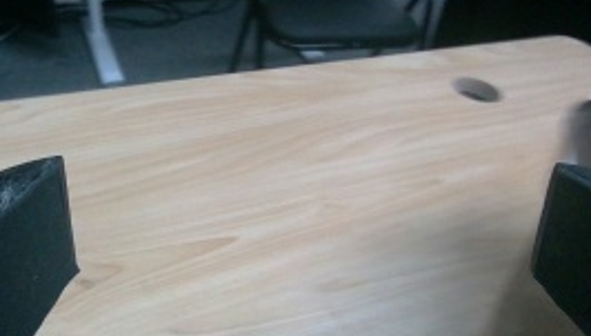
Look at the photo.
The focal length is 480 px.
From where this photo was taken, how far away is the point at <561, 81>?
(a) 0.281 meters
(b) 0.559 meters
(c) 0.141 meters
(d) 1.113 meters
b
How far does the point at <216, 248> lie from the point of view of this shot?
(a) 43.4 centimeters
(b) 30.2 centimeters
b
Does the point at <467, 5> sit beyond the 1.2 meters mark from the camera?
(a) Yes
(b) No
a
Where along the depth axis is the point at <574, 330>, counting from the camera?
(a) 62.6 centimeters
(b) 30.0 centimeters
b
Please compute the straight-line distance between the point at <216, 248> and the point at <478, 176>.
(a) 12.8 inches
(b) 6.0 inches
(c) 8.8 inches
c
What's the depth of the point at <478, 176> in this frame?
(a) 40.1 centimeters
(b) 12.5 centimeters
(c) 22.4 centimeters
a
